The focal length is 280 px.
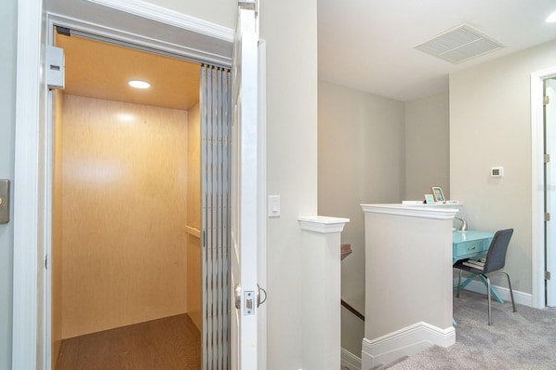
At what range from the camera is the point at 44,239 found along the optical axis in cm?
120

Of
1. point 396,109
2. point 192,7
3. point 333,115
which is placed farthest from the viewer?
point 396,109

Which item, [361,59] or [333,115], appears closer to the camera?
[361,59]

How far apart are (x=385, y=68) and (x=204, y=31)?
2594 millimetres

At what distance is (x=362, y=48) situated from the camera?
9.32 feet

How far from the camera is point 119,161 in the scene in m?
2.95

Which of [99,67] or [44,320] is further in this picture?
[99,67]

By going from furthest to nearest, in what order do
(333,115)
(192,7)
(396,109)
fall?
(396,109) > (333,115) > (192,7)

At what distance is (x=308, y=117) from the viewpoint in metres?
1.74

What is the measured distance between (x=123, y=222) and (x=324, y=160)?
2.51m

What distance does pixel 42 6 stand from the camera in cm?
107

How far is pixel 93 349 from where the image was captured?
2.48 metres

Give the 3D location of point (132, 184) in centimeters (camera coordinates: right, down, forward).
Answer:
(-159, -1, 302)

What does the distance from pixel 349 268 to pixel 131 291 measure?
269 cm

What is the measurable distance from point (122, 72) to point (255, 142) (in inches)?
83.0

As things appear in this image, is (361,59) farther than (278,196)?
Yes

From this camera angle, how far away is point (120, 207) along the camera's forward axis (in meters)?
2.96

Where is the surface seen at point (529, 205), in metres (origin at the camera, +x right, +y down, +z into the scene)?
(2.50, 0.21, 2.83)

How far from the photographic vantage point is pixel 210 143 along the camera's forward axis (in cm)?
178

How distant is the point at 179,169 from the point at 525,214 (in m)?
3.70

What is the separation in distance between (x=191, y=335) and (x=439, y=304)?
224 centimetres

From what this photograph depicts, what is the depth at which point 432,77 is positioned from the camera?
11.7 feet

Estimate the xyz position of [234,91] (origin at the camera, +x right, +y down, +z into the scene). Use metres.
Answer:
(-0.19, -0.41, 1.23)
